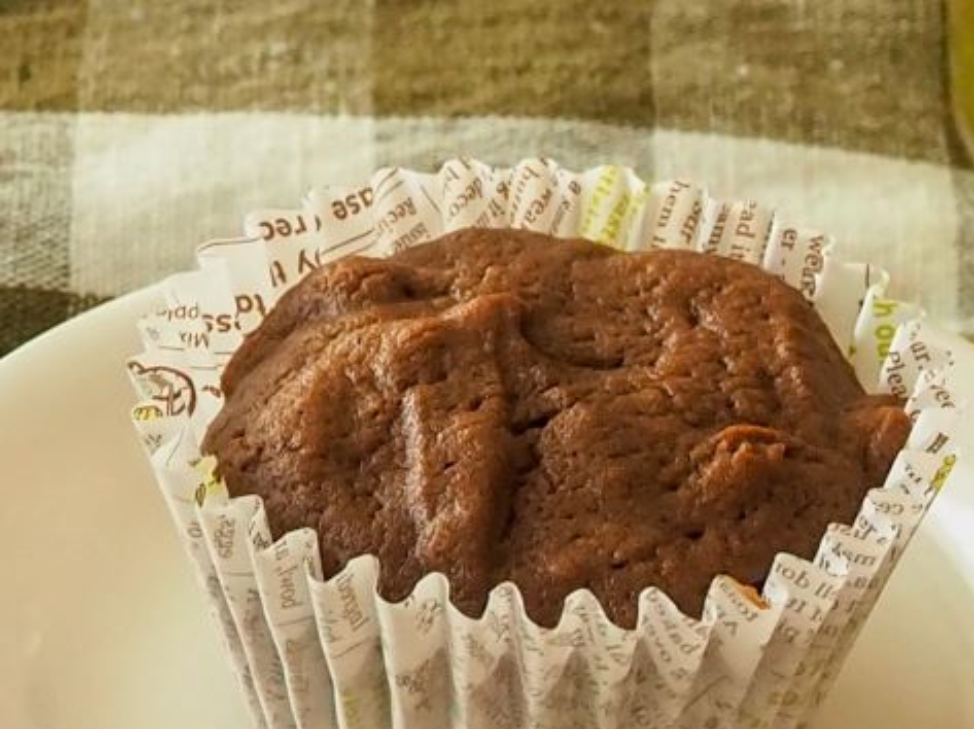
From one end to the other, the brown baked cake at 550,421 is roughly 60 mm.
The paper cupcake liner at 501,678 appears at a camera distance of 262 mm.
